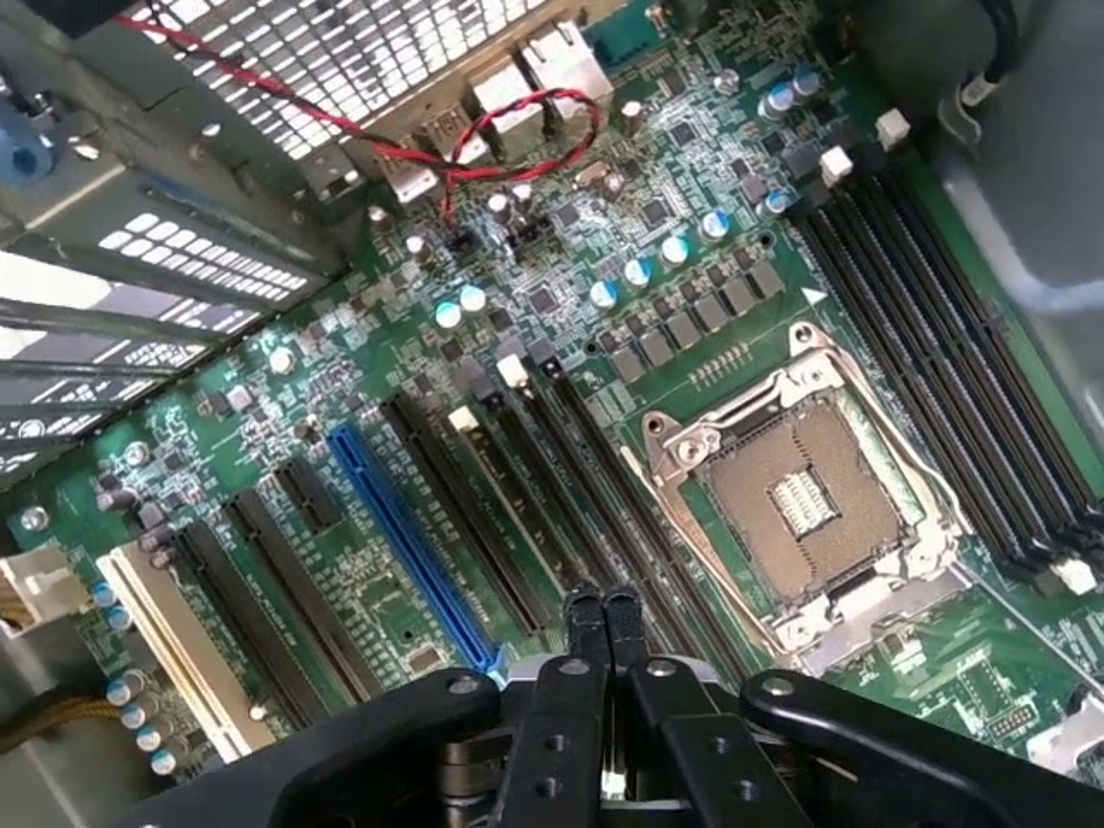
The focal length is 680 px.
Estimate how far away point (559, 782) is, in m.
0.077
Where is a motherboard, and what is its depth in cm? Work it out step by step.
Location: (718, 370)
Endpoints: (175, 385), (1060, 392)
Apparent span = √((1060 − 175)² + (392 − 385)²) = 885 px
True span ≈ 29.3 cm
Distance from the camera = focal length × true span / apparent span = 680 × 29.3 / 885 = 22.5 cm
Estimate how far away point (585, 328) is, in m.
0.223
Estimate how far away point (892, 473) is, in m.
0.223
